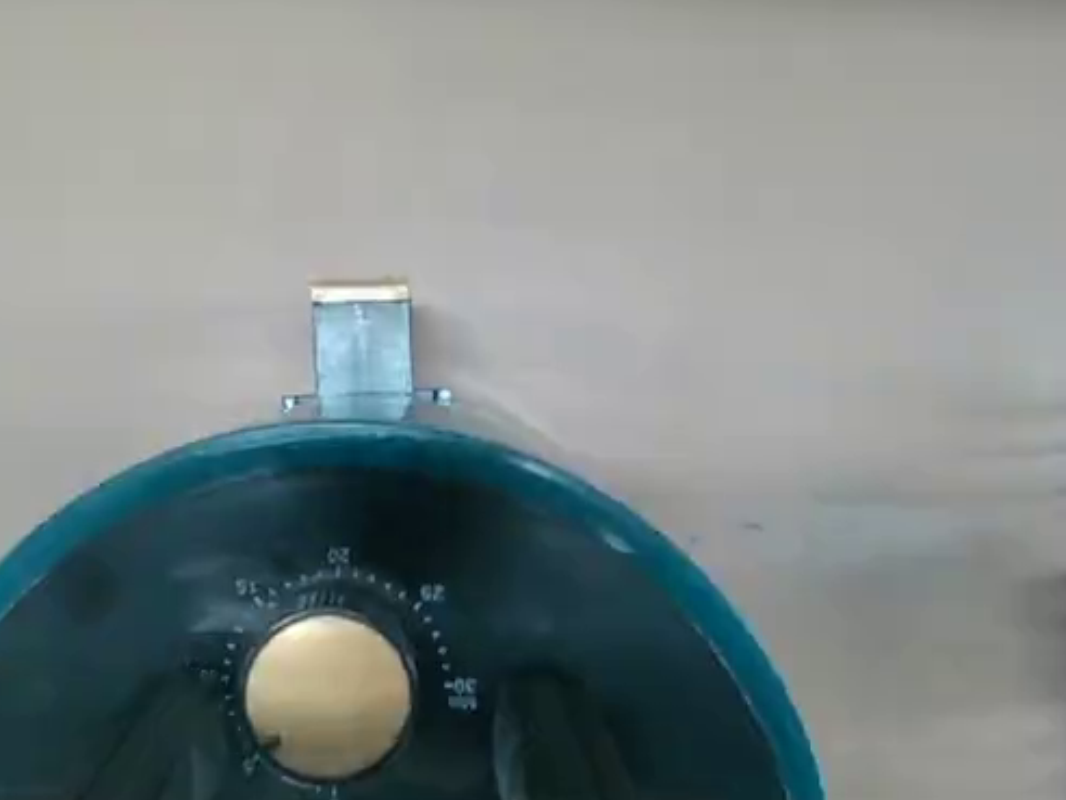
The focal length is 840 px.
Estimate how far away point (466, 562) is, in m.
0.172
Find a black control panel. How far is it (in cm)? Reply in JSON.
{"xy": [432, 536], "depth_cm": 17.3}
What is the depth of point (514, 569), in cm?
17.2
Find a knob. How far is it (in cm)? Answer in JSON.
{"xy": [330, 697], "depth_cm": 15.5}
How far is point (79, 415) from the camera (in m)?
0.433
